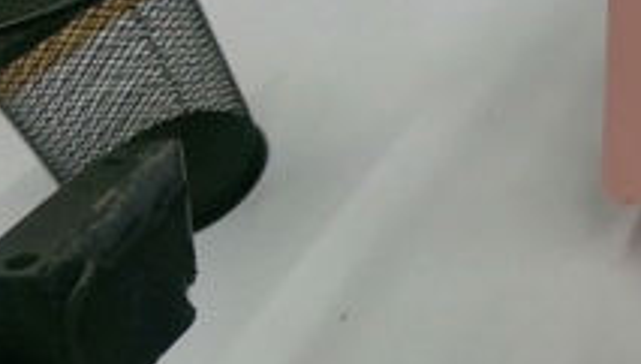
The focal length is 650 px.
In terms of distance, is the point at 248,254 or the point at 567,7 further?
the point at 567,7

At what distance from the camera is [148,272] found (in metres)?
0.090

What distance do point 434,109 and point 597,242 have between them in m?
0.100

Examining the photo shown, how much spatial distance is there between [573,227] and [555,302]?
1.23 inches

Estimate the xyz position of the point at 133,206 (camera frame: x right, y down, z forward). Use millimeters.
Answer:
(-24, 3, 88)

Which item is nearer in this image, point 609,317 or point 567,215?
point 609,317

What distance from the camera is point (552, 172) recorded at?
0.743 feet

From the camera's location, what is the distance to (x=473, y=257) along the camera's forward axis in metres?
0.210

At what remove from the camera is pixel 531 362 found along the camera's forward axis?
0.575 feet

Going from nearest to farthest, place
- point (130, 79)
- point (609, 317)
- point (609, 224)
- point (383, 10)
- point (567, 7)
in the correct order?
point (609, 317), point (609, 224), point (130, 79), point (567, 7), point (383, 10)

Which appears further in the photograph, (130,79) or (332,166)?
(332,166)

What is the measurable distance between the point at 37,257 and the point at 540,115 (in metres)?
0.216

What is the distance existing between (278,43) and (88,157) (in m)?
0.146

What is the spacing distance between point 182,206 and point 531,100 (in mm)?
196

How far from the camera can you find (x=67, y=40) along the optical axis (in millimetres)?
213

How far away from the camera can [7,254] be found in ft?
0.246

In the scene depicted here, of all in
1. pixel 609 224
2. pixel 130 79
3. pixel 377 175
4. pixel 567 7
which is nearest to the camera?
pixel 609 224

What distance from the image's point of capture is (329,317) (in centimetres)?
21.0

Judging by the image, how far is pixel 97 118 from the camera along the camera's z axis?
0.776 ft

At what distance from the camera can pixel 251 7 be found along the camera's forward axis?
41.1cm

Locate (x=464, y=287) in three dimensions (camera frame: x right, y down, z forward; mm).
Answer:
(46, 33, 202)

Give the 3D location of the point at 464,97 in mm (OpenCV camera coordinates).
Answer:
(62, -36, 275)

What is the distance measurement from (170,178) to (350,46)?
251 millimetres
